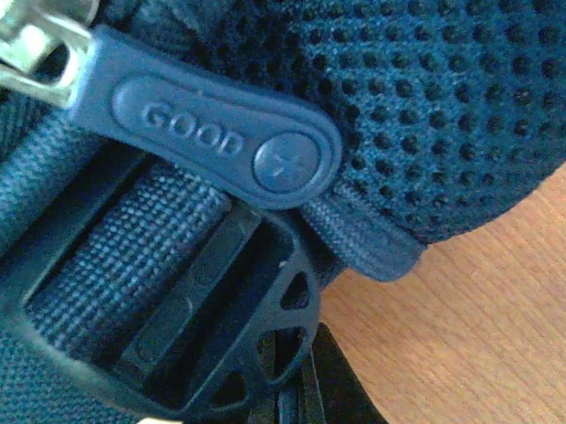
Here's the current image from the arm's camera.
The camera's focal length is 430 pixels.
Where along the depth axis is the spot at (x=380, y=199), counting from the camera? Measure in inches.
Roughly 2.0 in from the viewpoint.

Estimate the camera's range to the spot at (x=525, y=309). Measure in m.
0.099 m from the camera.

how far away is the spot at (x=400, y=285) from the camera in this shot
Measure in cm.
9.9 cm, roughly.

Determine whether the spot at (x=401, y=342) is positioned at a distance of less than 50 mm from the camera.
no

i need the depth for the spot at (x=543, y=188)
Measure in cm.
That's 9.7 cm.

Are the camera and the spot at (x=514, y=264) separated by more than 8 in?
no

